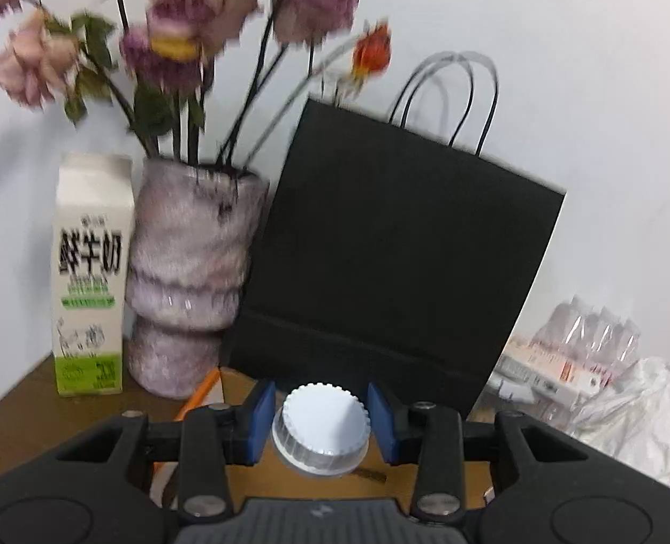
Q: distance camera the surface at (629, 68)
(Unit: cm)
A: Maybe 38.3 cm.
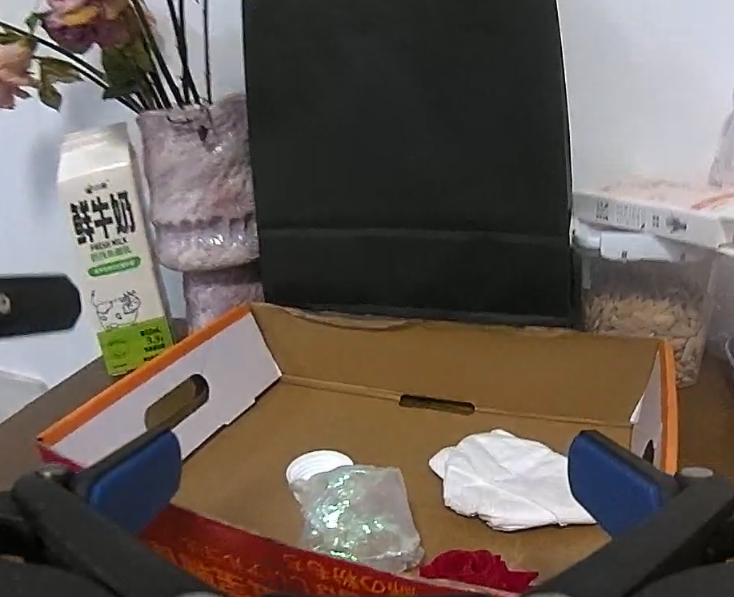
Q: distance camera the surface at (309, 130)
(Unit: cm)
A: Maybe 44.5 cm.
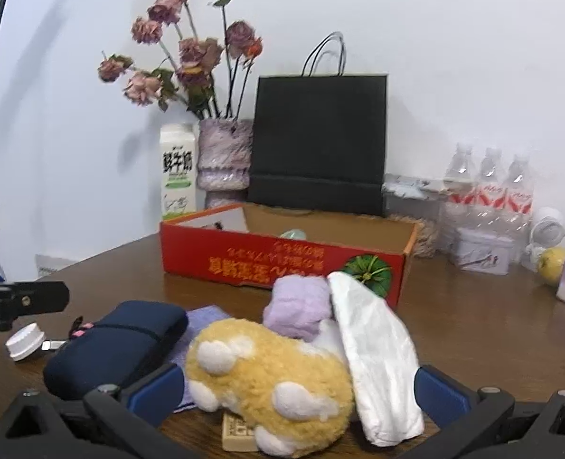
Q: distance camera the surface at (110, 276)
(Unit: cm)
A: Maybe 46.2 cm.
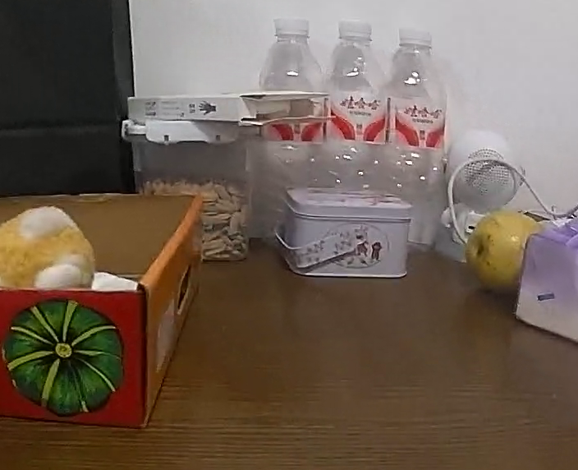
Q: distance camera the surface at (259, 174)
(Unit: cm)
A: Maybe 56.5 cm.
